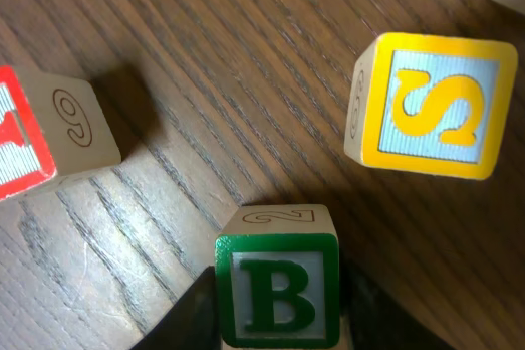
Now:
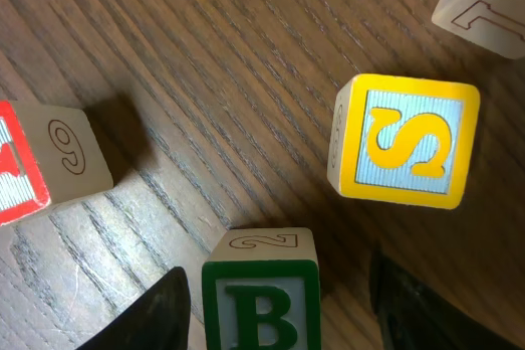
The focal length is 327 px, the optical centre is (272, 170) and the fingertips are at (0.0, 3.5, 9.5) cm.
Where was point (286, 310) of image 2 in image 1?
[303, 286]
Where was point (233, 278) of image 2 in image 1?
[248, 252]
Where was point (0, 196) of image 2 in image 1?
[5, 167]
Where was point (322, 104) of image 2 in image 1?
[340, 73]
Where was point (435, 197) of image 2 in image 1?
[464, 167]
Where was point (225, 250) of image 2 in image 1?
[239, 225]
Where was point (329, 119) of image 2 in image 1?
[347, 89]
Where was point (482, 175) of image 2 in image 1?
[509, 148]
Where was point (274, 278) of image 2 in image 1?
[291, 253]
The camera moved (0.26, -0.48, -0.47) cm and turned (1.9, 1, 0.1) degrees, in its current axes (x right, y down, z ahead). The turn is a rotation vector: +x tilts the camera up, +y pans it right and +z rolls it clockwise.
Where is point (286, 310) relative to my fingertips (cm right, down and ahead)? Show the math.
Match in image 1: (303, 286)
Lens distortion: small
With the camera's turn undone = (303, 286) rotated by (-1.9, -1, -0.1) degrees = (298, 298)
Parallax in x = 298 - 286 = 12 px
Pixels from centre = 298 - 272 = 26 px
Depth = (focal length * move right - pixels from centre * move ahead) / parallax = (327 * 0.26 - 26 * (-0.47)) / 12 = (85.02 - (-12.22)) / 12 = 97.24 / 12 = 8.1 cm
Right of the camera = (x - centre x) * depth / focal length = (286 - 272) * 8.1 / 327 = 0.3 cm
Down from the camera = (y - centre y) * depth / focal length = (310 - 170) * 8.1 / 327 = 3.5 cm
Offset = (right, down, depth) - fingertips = (0.3, 3.5, 8.1) - (0.0, 3.5, 9.5) = (0.3, 0.0, -1.4) cm
If I closed now, would that point be between the fingertips? yes
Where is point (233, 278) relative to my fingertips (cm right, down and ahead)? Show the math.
Match in image 1: (248, 252)
Lens distortion: small
With the camera's turn undone = (248, 252) rotated by (-1.9, -1, -0.1) degrees = (242, 264)
Parallax in y = 264 - 278 = -14 px
Pixels from centre = 264 - 170 = 94 px
Depth = (focal length * move down - pixels from centre * move ahead) / parallax = (327 * (-0.48) - 94 * (-0.47)) / (-14) = (-156.96 - (-44.18)) / (-14) = -112.78 / (-14) = 8.1 cm
Right of the camera = (x - centre x) * depth / focal length = (233 - 272) * 8.1 / 327 = -1.0 cm
Down from the camera = (y - centre y) * depth / focal length = (278 - 170) * 8.1 / 327 = 2.7 cm
Offset = (right, down, depth) - fingertips = (-1.0, 2.7, 8.1) - (0.0, 3.5, 9.5) = (-1.0, -0.8, -1.4) cm
If I closed now, would that point be between the fingertips? maybe
